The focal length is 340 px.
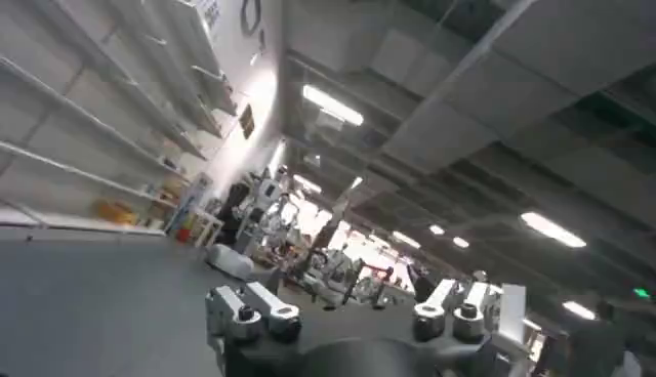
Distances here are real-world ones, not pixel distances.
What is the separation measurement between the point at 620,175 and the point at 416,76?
3.083m

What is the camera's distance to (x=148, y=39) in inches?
82.40

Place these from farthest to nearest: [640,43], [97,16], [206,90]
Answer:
[206,90] > [640,43] > [97,16]

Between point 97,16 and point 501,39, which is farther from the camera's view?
point 501,39

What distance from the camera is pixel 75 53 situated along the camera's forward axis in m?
1.769

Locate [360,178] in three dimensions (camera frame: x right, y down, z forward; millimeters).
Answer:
(788, -388, 8867)

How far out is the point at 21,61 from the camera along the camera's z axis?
1522 mm

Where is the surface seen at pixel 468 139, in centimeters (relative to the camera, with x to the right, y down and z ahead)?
(200.2, -77.4, 481.6)

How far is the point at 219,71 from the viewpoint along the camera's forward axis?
286.3 centimetres

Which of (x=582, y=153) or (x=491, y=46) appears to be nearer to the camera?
(x=491, y=46)

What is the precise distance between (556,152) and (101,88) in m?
5.348

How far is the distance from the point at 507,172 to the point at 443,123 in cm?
158.7

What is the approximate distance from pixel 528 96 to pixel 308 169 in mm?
6096

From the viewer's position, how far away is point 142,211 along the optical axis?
3.446 m

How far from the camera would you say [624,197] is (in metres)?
4.830

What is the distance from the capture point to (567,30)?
103.12 inches

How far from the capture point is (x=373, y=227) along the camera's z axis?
8.671 meters

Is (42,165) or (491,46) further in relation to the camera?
(491,46)

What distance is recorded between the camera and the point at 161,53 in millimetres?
2233

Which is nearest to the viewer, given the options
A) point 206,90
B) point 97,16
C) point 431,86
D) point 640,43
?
point 97,16

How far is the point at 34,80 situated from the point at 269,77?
428.5cm

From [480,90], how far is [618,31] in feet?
4.562

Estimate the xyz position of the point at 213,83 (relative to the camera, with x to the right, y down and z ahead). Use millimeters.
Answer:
(-1101, -1036, 3138)
